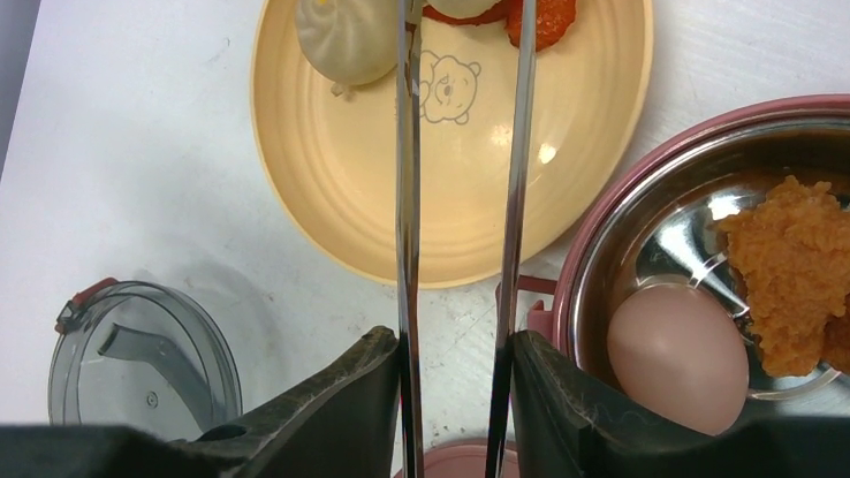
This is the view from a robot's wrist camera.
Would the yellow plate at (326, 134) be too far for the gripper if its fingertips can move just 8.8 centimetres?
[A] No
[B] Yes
[B] Yes
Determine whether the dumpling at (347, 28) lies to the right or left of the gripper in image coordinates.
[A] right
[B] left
[B] left
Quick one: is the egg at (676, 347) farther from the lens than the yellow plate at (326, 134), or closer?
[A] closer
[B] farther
[A] closer
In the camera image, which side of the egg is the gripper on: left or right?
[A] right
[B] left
[B] left
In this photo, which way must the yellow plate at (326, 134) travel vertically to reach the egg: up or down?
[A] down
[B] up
[A] down
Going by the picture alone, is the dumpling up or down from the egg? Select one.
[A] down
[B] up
[B] up
